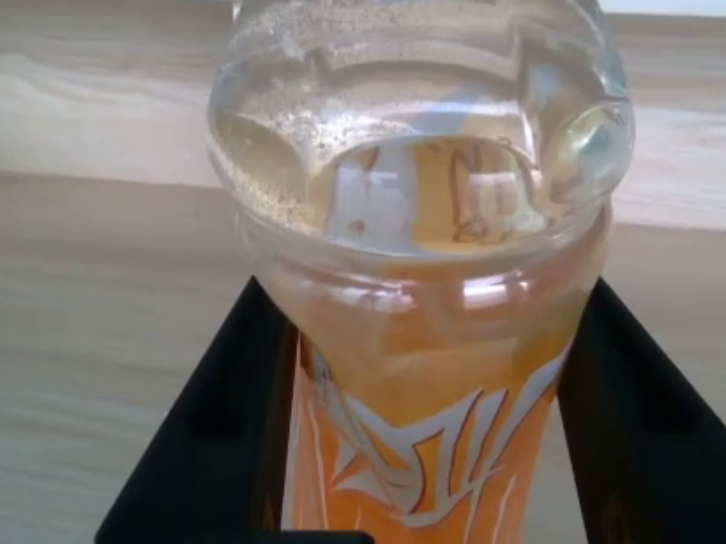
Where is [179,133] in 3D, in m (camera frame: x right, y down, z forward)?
(-0.157, -0.119, 0.503)

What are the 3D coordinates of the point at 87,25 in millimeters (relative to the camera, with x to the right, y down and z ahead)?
(-219, -196, 470)

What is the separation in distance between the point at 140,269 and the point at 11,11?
0.890ft

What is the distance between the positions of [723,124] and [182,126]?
1.373ft

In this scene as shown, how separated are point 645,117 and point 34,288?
1.380 ft

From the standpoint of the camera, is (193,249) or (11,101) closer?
(193,249)

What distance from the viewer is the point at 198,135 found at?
1.646 feet

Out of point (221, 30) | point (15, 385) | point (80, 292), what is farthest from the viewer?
point (221, 30)

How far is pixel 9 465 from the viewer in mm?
241

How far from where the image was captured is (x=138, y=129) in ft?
1.675

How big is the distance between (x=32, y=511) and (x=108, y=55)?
38.1 cm

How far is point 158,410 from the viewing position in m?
0.268

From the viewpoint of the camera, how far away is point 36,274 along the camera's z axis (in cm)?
36.9

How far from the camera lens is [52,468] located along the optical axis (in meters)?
0.239

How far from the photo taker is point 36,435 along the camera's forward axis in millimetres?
254

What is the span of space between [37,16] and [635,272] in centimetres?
49.6

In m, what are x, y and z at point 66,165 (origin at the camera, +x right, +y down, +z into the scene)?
(-0.273, -0.098, 0.542)

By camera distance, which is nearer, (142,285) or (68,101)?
(142,285)

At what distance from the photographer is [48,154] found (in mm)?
542

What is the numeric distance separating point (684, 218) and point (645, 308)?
137 mm

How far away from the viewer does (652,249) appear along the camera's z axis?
407 millimetres

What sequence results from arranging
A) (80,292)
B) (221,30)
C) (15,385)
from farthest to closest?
(221,30) → (80,292) → (15,385)

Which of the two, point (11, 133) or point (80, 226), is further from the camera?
point (11, 133)
